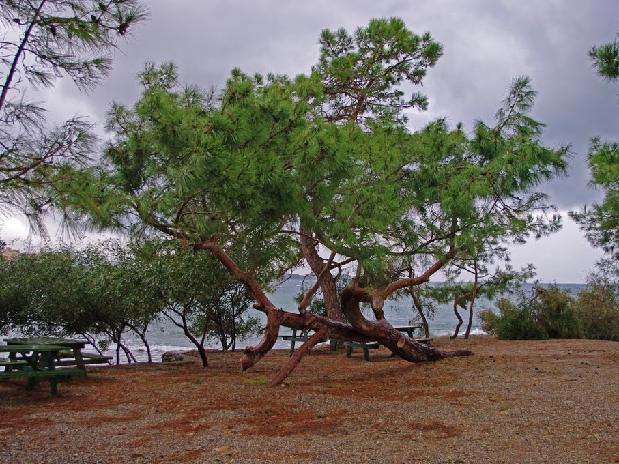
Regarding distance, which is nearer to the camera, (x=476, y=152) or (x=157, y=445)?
(x=157, y=445)

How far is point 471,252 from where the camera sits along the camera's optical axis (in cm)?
739

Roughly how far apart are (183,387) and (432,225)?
4.28 m

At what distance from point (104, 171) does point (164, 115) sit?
48.4 inches

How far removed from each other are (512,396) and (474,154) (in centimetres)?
361

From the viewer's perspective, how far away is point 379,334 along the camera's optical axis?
8405mm

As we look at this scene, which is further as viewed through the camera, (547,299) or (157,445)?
(547,299)

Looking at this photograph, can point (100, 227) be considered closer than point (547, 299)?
Yes

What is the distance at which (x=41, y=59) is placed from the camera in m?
3.38

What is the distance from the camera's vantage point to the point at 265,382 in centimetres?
751

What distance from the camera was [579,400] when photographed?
17.7ft

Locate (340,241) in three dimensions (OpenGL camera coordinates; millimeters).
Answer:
(388, -124, -6567)

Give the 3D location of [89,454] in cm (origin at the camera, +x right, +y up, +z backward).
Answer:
(-165, -167, -394)

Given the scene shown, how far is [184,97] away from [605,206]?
8.86 metres

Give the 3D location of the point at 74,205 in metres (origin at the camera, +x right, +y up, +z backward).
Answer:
(-1.67, 0.19, -3.71)

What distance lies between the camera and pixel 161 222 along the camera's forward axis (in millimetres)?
6822

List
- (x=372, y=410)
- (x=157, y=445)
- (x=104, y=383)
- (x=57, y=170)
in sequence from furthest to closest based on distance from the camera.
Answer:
(x=104, y=383)
(x=372, y=410)
(x=157, y=445)
(x=57, y=170)

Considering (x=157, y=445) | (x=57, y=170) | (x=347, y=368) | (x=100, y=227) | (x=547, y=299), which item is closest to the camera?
(x=57, y=170)

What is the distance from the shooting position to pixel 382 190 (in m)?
6.76

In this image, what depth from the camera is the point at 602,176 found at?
9.28m

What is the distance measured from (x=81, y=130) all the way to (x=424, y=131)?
18.2ft

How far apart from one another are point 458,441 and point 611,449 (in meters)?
1.07

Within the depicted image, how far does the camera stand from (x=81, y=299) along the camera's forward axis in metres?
10.2
